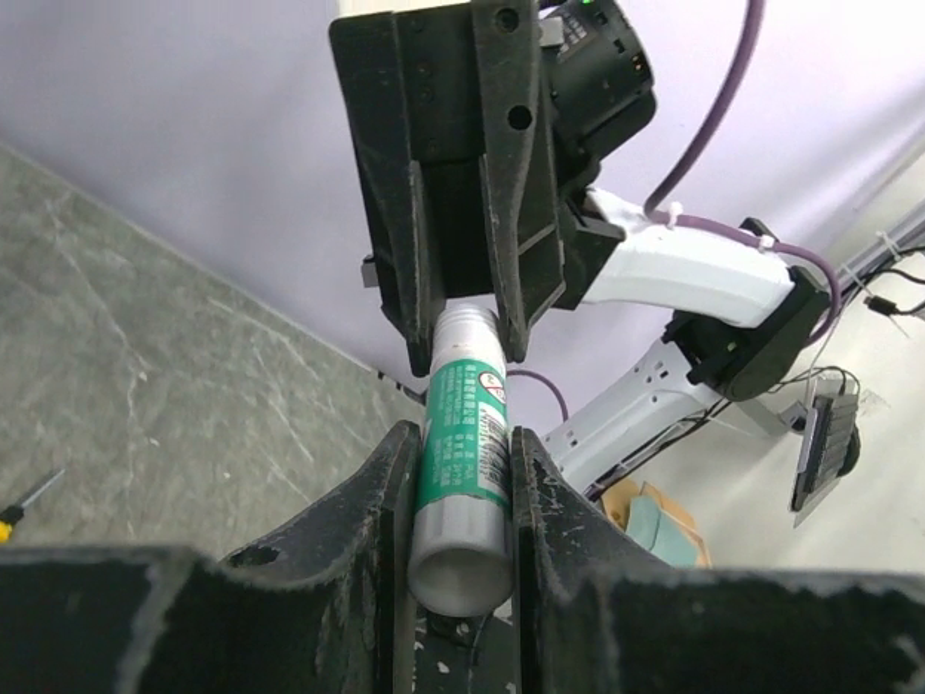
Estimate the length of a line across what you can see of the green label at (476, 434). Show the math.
Real size: about 1.6 cm
Edge pixels: (426, 433), (506, 435)
Size in the image = sqrt((506 - 426)^2 + (435 - 433)^2) = 80 px
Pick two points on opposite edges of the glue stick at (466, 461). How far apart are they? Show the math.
Real size: about 1.6 cm
Edge pixels: (423, 461), (507, 461)
Size in the image = 507 - 423 = 84 px
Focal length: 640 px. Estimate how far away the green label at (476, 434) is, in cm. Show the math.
Distance = focal length * real size / size in the image = 640 * 1.6 / 80 = 12.8 cm
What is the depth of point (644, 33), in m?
0.701
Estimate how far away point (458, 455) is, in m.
0.119
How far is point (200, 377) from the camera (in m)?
0.639
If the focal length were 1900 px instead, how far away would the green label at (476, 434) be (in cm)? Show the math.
Distance = focal length * real size / size in the image = 1900 * 1.6 / 80 = 38.0 cm
